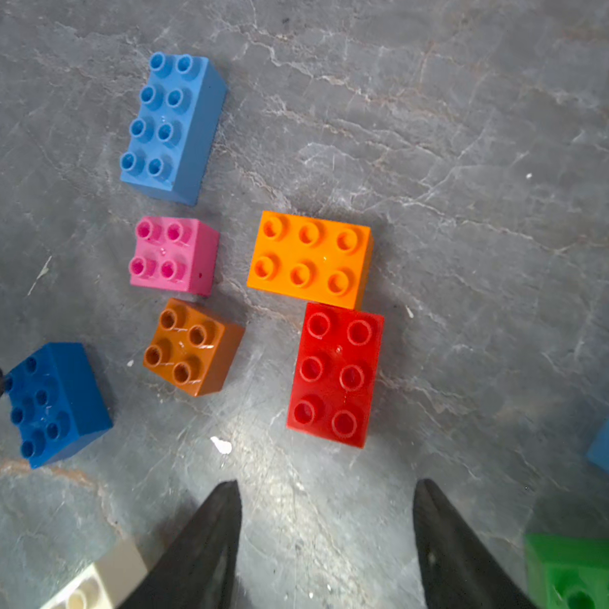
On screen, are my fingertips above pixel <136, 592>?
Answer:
yes
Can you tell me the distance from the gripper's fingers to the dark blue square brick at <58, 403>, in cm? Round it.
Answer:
approx. 14 cm
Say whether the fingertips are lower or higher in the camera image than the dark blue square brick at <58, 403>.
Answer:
lower
